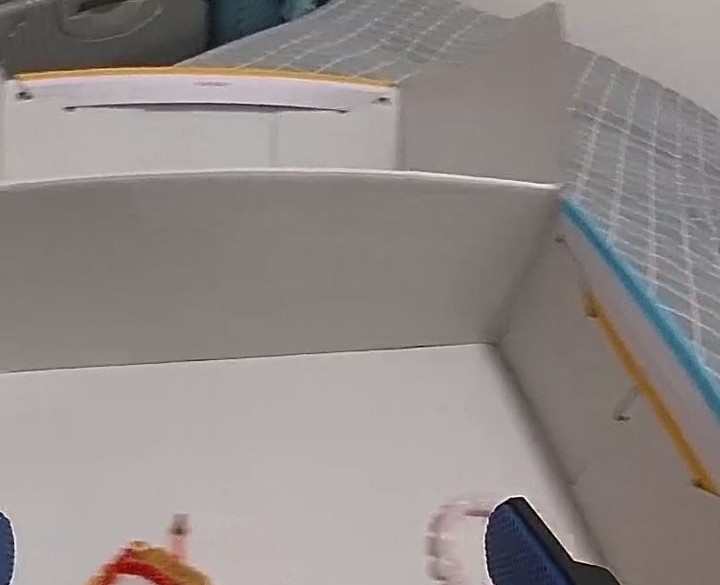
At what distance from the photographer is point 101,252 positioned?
0.827 feet

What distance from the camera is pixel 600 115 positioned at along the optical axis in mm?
912

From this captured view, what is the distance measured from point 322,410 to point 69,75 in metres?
0.340

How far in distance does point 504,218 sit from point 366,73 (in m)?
0.608

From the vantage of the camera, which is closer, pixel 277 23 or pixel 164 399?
pixel 164 399

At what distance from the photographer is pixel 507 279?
1.138ft

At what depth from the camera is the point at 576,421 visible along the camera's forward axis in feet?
1.005

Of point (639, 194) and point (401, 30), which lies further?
point (401, 30)

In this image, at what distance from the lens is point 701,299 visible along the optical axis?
20.96 inches

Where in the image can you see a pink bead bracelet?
(459, 566)

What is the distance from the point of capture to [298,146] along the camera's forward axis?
0.491 metres

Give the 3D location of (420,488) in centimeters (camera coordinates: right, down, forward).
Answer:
(3.3, 9.8, 28.7)

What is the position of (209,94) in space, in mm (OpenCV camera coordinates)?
(-118, -166, 456)

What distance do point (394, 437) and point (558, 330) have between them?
0.111 metres

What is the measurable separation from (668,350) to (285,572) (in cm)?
19.9

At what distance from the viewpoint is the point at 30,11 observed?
0.559 metres

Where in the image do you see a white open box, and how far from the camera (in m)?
(253, 432), 0.290 m

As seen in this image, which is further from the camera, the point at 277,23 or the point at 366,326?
the point at 277,23

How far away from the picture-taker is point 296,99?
0.486 m
